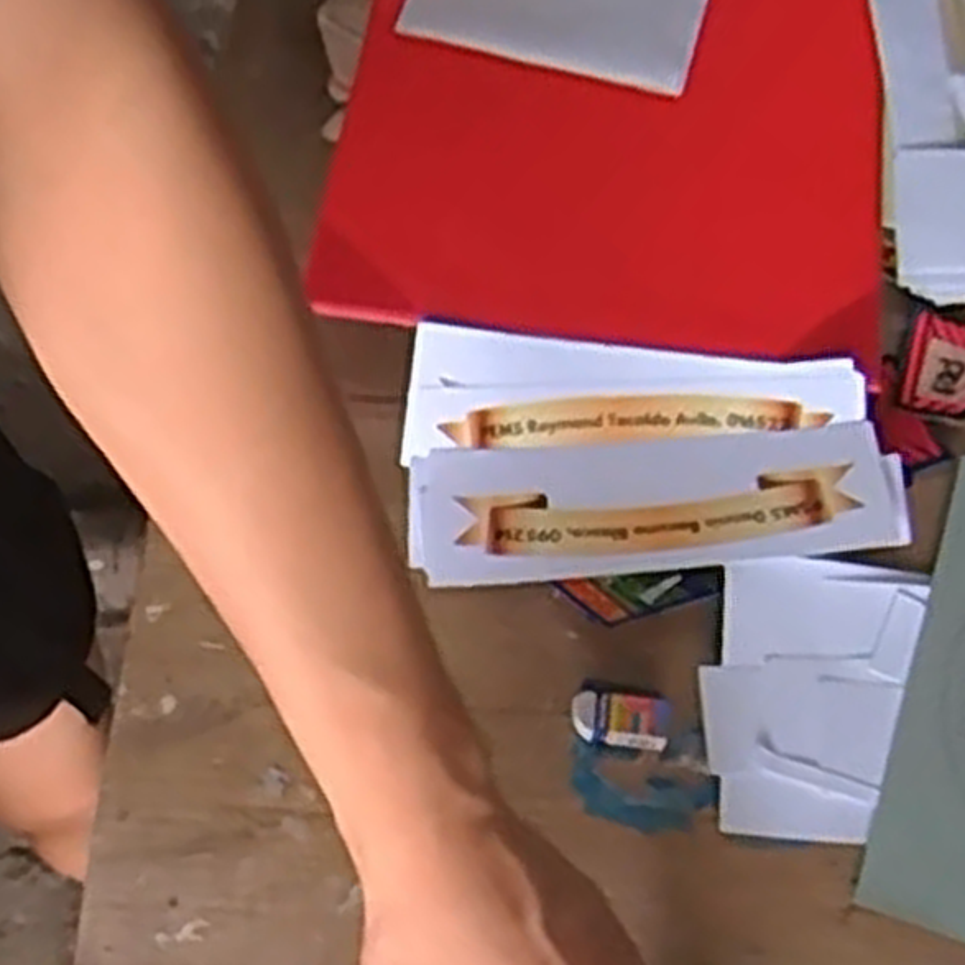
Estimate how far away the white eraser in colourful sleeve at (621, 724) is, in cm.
53.6
